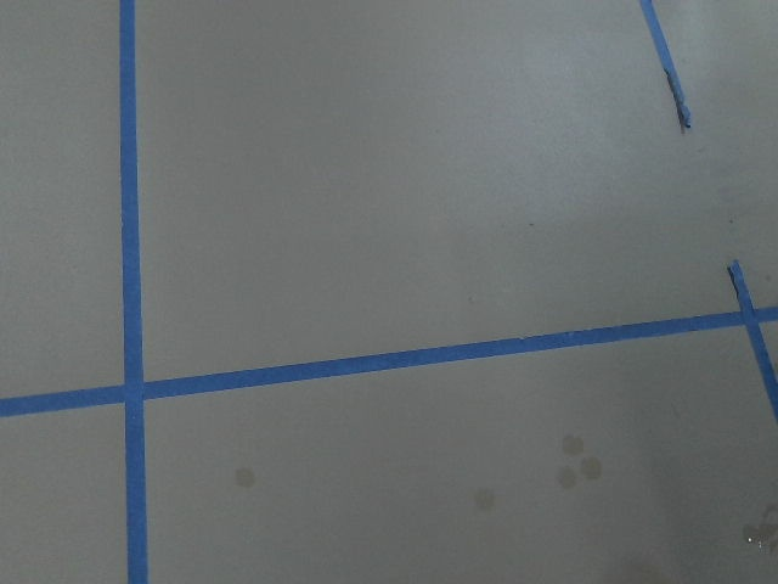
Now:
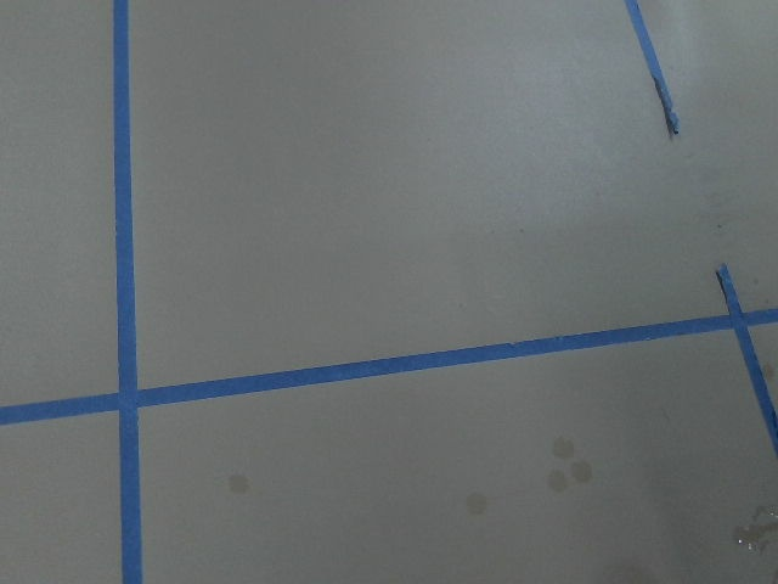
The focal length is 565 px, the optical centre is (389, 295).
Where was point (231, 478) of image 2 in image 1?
[237, 472]
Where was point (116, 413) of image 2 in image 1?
[121, 405]
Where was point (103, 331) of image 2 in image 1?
[109, 323]
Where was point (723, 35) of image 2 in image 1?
[736, 28]
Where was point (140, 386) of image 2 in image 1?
[146, 378]
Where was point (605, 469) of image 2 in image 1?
[615, 465]
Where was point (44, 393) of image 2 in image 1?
[49, 385]
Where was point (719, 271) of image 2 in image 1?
[730, 267]
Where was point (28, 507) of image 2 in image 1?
[33, 500]
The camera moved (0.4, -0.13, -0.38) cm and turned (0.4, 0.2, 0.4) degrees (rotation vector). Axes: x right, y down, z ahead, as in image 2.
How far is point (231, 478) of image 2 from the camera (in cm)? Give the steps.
Same point in image 1: (237, 472)
Lens distortion: small
With the camera's turn undone = (237, 472) rotated by (-0.4, -0.2, -0.4) degrees = (236, 478)
Disparity in x = 236 - 231 = 5 px, too small to triangulate
Depth ≈ 32.2 cm
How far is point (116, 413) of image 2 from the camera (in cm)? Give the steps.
Same point in image 1: (121, 405)
Lens distortion: small
With the camera's turn undone = (121, 405) rotated by (-0.4, -0.2, -0.4) degrees = (119, 411)
Disparity in x = 119 - 116 = 3 px, too small to triangulate
Depth ≈ 32.3 cm
